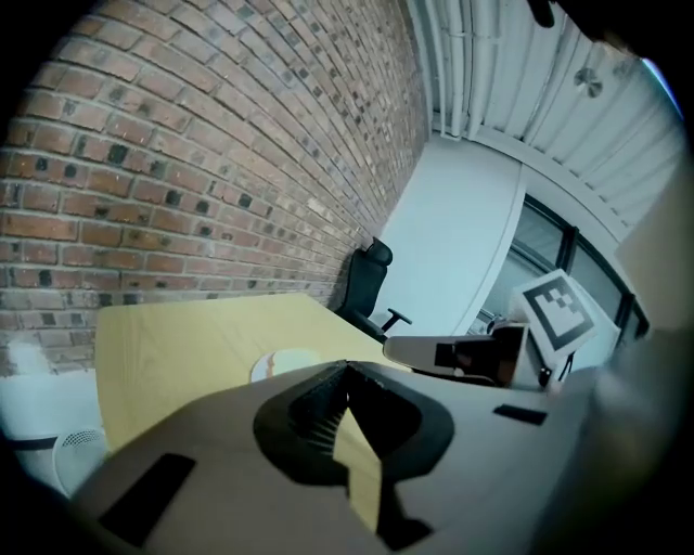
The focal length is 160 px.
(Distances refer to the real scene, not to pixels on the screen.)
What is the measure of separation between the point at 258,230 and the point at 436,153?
2.004m

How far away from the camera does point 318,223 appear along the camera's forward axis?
804 mm

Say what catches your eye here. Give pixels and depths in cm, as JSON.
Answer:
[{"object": "plate", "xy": [284, 366], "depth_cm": 26.7}]

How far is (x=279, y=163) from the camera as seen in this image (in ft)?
1.559

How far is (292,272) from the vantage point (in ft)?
2.702

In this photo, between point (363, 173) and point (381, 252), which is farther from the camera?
point (381, 252)

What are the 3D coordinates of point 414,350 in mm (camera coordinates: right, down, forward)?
(61, 64, 133)

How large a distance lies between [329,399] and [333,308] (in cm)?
146.1

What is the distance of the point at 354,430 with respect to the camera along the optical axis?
0.204 meters

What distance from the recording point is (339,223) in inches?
37.94

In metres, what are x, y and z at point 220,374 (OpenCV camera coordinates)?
(-0.191, 0.147, 0.193)

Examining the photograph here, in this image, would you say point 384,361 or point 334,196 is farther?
point 334,196

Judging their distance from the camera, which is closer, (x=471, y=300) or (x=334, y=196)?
(x=334, y=196)

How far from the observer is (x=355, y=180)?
0.860m

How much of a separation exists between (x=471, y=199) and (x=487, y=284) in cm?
83.4

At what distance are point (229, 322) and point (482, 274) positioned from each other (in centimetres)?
175.8

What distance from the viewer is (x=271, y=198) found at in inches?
20.91

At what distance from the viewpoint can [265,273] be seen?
0.678 m
